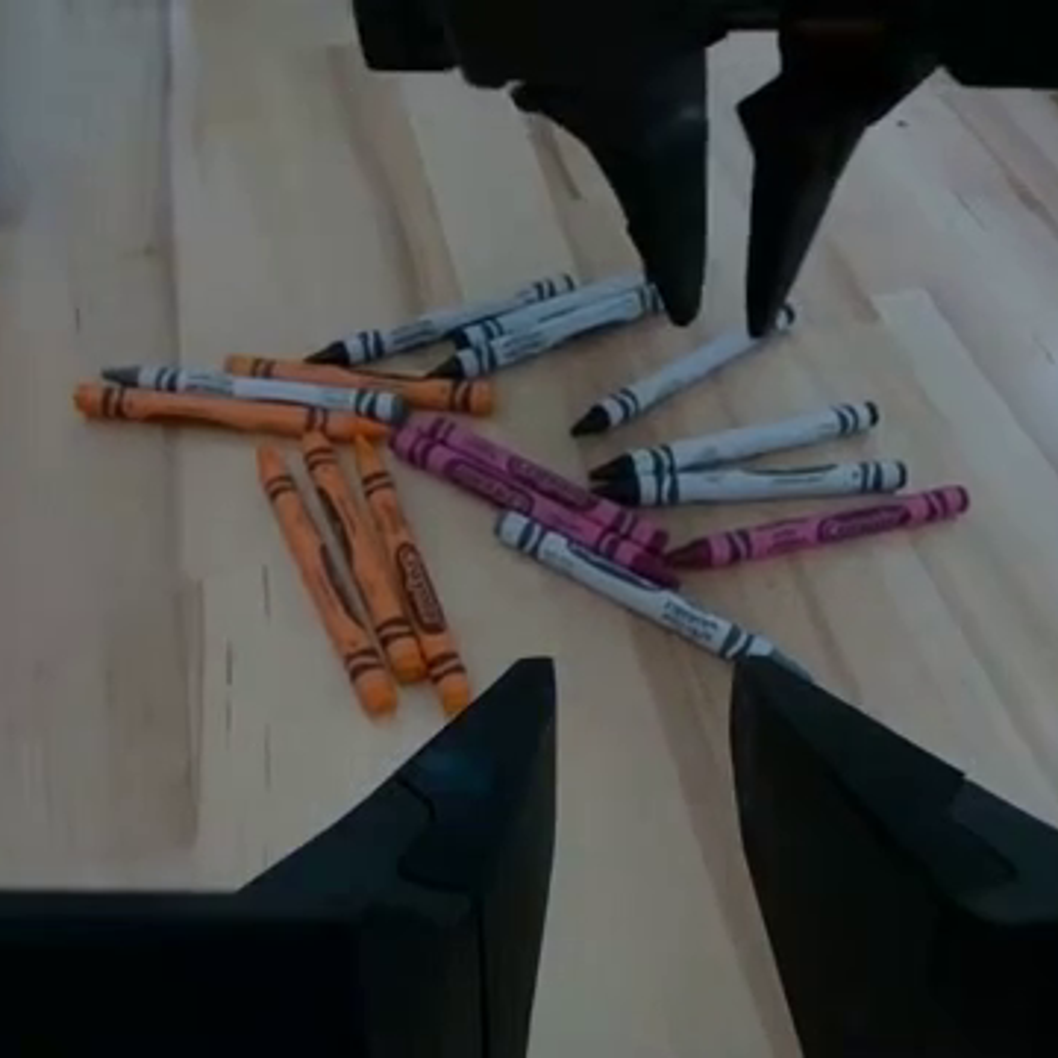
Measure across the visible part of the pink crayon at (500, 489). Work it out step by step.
Actual size ≈ 9.1 cm
Edges: (392, 435), (676, 577)
Size in the image = sqrt((676 - 392)^2 + (577 - 435)^2) = 318 px
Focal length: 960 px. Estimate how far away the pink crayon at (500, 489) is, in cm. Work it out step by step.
Distance from the camera = focal length * actual size / size in the image = 960 * 9.1 / 318 = 27.5 cm
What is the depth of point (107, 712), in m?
0.228
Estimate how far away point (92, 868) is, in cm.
20.7
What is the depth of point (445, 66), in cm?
25.0
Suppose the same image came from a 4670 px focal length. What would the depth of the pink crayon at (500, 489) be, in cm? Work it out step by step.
Distance from the camera = focal length * actual size / size in the image = 4670 * 9.1 / 318 = 133.6 cm
